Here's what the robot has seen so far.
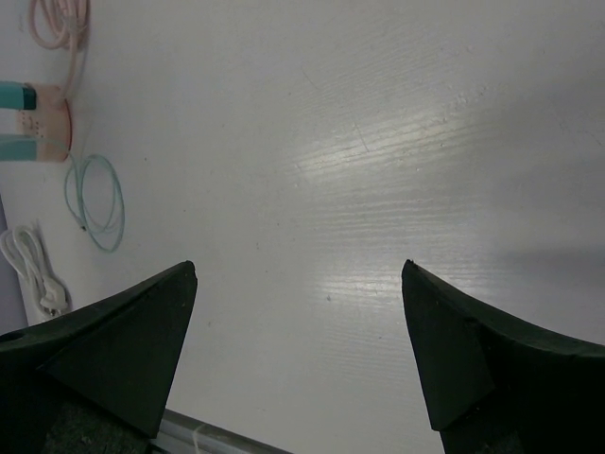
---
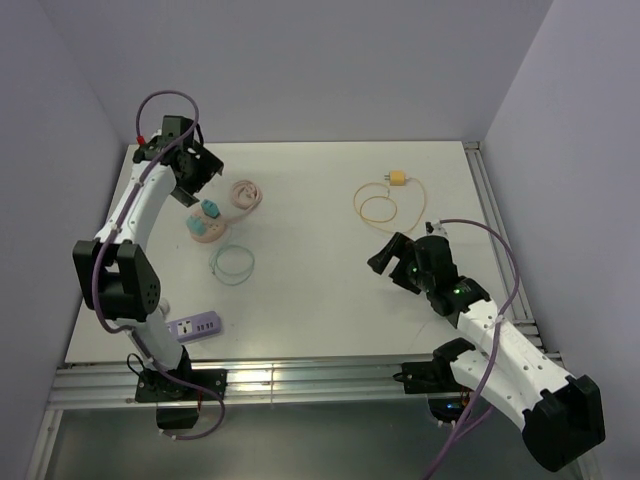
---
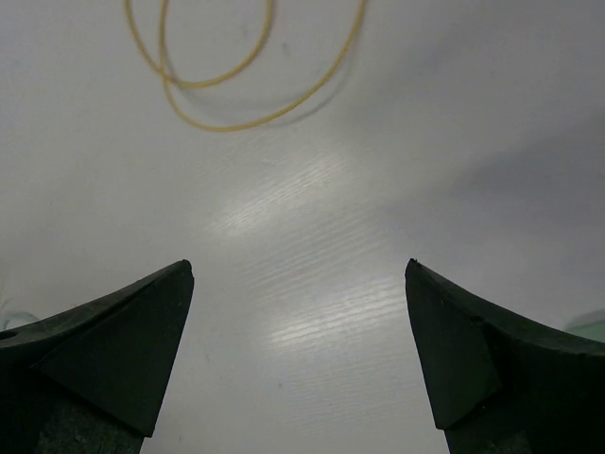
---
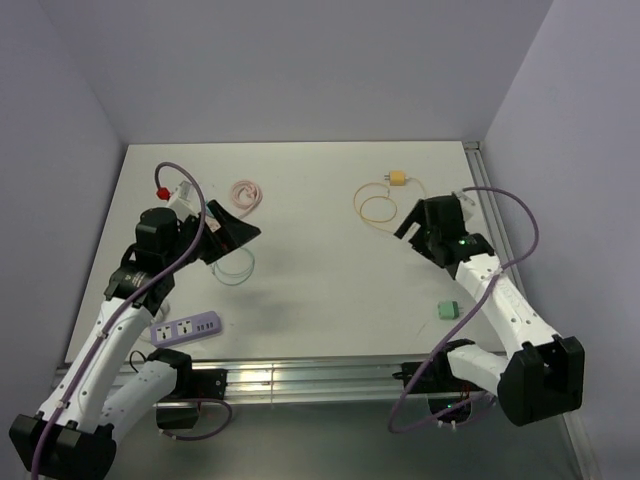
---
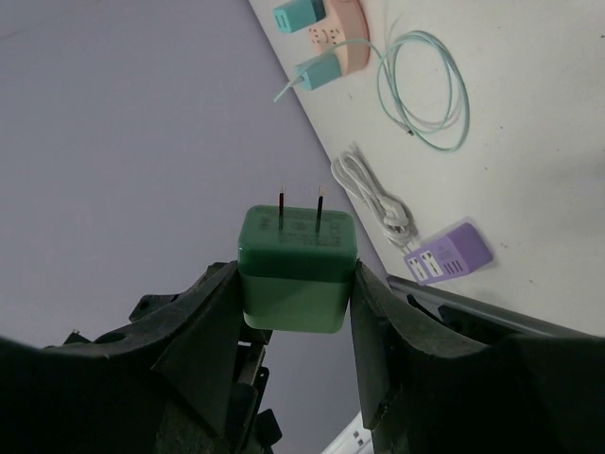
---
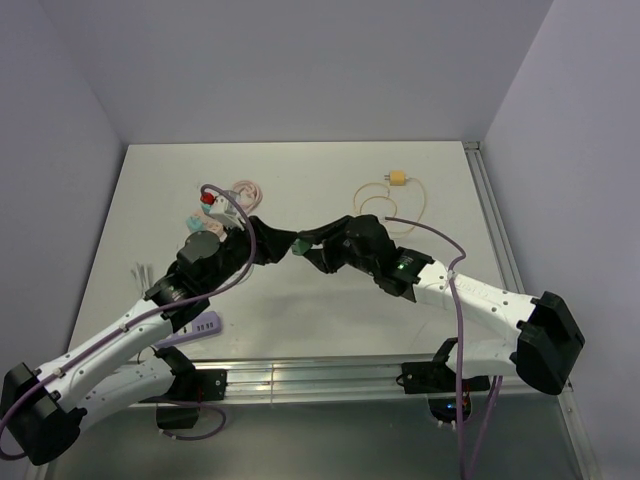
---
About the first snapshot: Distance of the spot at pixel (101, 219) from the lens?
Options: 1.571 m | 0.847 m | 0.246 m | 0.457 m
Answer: 0.457 m
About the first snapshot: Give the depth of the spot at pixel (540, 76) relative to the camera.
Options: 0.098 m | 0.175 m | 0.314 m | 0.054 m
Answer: 0.175 m
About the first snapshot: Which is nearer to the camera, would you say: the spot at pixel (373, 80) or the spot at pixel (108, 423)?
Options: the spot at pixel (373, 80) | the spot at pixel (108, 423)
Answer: the spot at pixel (108, 423)
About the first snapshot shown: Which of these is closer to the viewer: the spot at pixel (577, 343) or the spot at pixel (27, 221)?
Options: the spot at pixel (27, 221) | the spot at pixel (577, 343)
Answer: the spot at pixel (577, 343)
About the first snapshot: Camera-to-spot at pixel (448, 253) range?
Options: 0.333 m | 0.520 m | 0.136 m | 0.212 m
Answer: 0.212 m
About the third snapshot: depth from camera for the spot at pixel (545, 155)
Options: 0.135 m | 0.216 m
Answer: 0.216 m
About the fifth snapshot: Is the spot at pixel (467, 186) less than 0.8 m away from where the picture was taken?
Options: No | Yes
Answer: Yes
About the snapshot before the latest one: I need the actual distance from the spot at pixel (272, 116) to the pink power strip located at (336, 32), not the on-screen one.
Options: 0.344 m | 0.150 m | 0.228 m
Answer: 0.344 m
